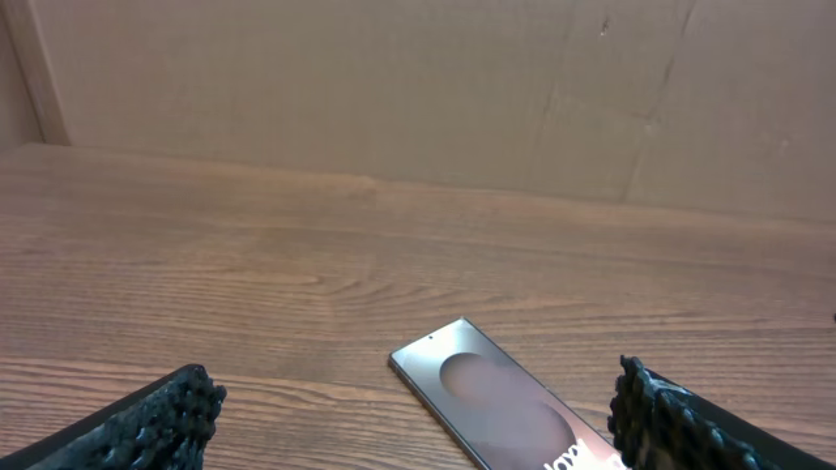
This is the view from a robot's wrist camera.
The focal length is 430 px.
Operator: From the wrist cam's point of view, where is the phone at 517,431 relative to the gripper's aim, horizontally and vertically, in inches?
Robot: right 2.5 inches and down 6.3 inches
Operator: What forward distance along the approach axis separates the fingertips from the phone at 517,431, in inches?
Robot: 4.6 inches
